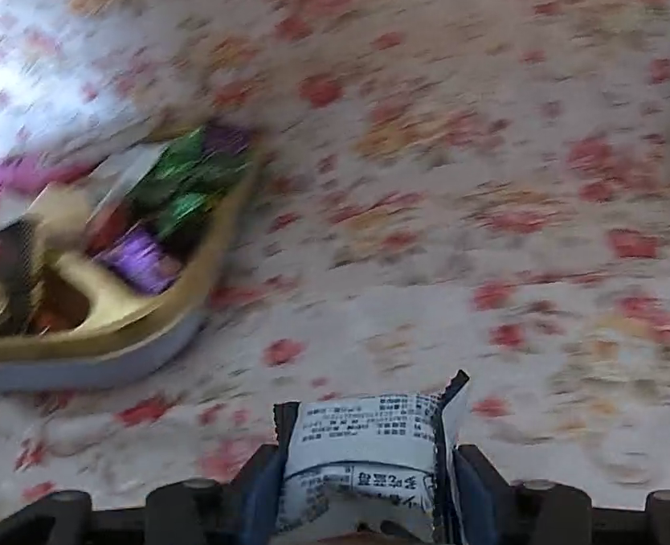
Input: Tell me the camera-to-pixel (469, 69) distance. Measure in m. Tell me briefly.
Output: The estimated depth of pixel (469, 69) from the camera is 0.320 m.
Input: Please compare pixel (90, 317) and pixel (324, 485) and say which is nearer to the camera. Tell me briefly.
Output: Weighing pixel (90, 317) against pixel (324, 485) for camera distance, the nearer is pixel (324, 485).
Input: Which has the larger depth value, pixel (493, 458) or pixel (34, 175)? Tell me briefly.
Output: Of the two, pixel (493, 458) and pixel (34, 175), the farther is pixel (34, 175).
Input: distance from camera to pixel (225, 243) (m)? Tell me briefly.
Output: Measured from the camera, pixel (225, 243) is 0.267 m away.
